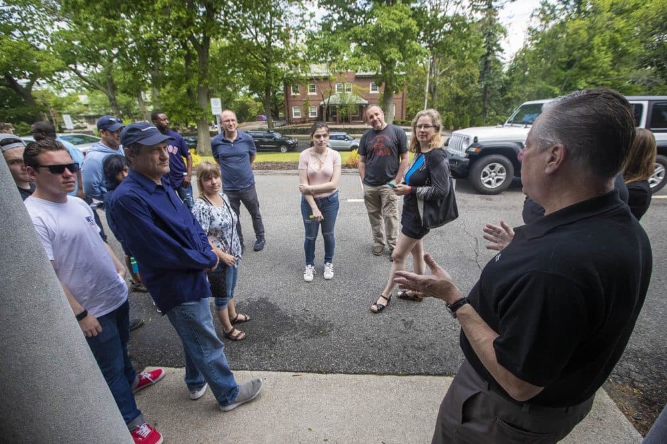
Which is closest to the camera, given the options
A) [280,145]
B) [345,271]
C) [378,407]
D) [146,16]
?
[378,407]

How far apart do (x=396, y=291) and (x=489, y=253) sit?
6.12 ft

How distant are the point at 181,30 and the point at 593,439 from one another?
18781 millimetres

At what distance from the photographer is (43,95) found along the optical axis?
1315 inches

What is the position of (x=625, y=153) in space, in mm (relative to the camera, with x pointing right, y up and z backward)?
(881, 208, -956)

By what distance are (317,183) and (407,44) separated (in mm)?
19386

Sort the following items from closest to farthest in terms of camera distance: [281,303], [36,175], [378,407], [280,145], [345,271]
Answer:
[36,175]
[378,407]
[281,303]
[345,271]
[280,145]

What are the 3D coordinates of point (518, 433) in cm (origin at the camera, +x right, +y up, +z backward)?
(71, -81, -121)

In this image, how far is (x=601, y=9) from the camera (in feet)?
48.4

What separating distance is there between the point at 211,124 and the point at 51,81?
70.5 feet

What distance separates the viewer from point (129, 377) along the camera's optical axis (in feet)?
7.91

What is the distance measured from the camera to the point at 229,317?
321 cm

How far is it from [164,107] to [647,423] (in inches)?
818

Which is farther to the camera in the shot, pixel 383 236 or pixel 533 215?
pixel 383 236

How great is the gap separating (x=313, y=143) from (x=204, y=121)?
16.4 metres

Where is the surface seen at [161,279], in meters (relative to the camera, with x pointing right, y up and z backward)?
(-1.03, -0.34, -1.89)

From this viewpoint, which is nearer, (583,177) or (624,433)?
(583,177)

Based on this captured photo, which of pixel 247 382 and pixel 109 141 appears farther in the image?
pixel 109 141

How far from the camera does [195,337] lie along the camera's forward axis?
6.66 feet

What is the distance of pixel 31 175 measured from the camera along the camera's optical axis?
76.3 inches

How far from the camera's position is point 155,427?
7.20 ft

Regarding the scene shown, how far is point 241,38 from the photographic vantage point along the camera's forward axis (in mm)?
17969

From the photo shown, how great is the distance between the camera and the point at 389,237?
4648mm
